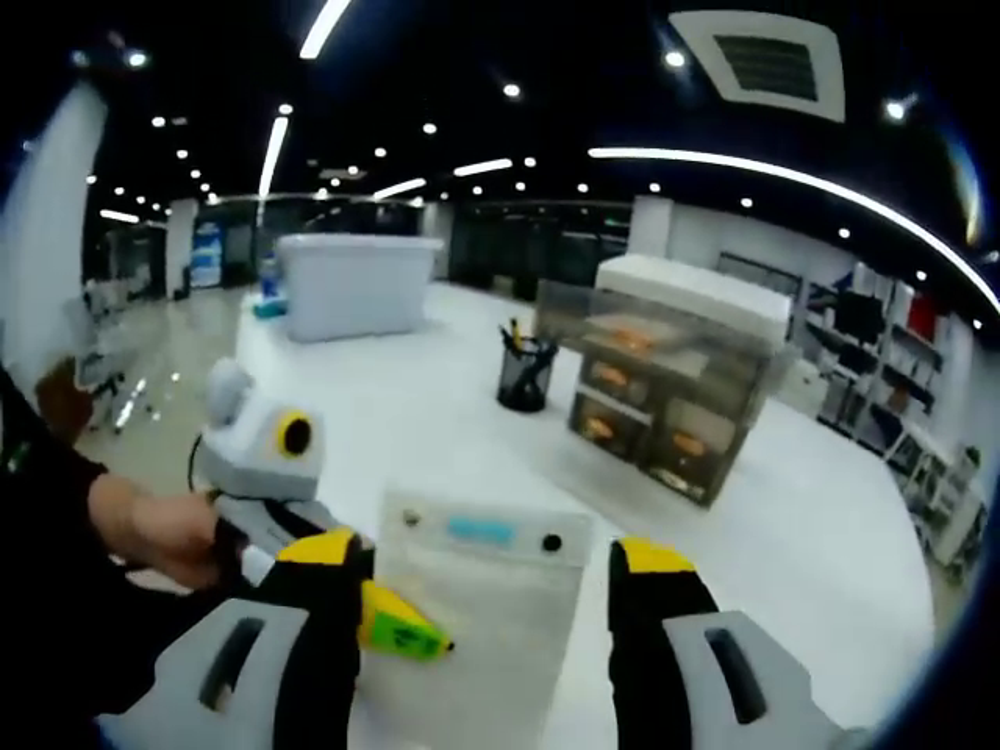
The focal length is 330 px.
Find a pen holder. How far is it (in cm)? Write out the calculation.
Position in the image: (525, 371)
Edge pixels: (502, 370), (548, 380)
Span in pixels = sqrt((548 - 502)^2 + (380 - 370)^2) = 47 px
True span: about 7.0 cm
Depth = focal length * true span / span in pixels = 330 * 7.0 / 47 = 49.1 cm
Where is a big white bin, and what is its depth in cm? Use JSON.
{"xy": [352, 285], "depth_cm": 67.1}
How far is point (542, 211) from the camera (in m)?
5.212
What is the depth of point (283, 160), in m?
3.848
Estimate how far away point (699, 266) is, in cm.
416.5
